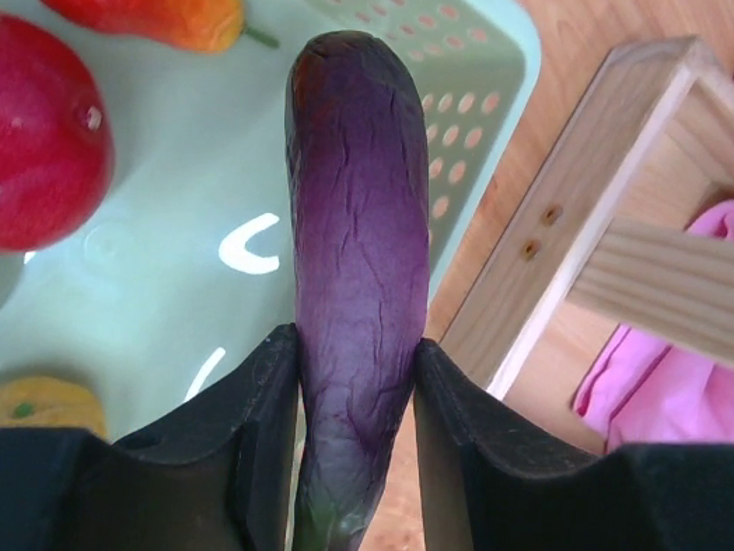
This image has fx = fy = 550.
depth of the spot at pixel 511,53
Answer in mm. Number only.
=> 204
depth of the spot at pixel 317,237
Answer in mm. Number only.
=> 127
depth of the spot at pixel 541,3
Answer in mm. Number only.
=> 292
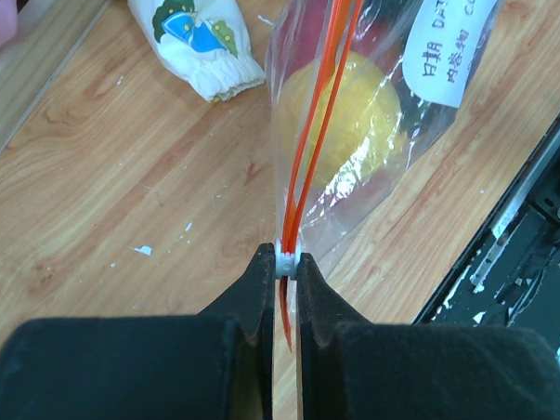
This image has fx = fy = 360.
depth of the spot at pixel 31,279
Answer in mm. Number only.
=> 302
depth of the spot at pixel 524,89
Answer in mm. Number only.
=> 387
depth of the spot at pixel 186,282
Answer in mm. Number only.
=> 315
